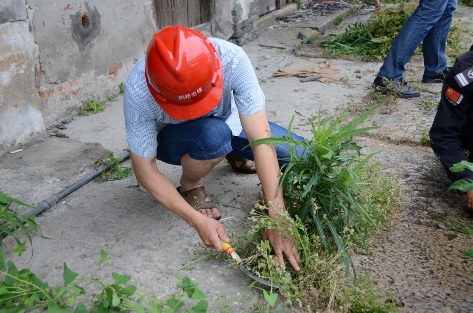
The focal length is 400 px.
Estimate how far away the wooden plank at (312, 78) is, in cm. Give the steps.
Edge pixels: (300, 81), (322, 76)
Real size ~ 25.1 cm
Size in pixels = sqrt((322 - 300)**2 + (81 - 76)**2) = 23 px
Distance = focal length * real size / size in pixels = 400 * 25.1 / 23 = 436.5 cm
